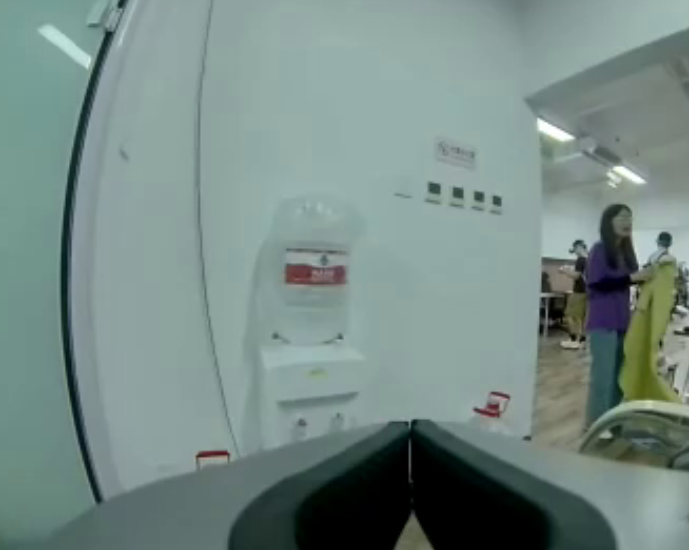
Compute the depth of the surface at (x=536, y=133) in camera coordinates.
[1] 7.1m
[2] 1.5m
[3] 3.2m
[2]
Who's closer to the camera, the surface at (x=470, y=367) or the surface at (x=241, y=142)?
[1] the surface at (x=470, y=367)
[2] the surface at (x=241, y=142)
[2]
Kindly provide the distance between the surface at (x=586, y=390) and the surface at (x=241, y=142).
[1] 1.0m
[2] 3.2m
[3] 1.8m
[2]
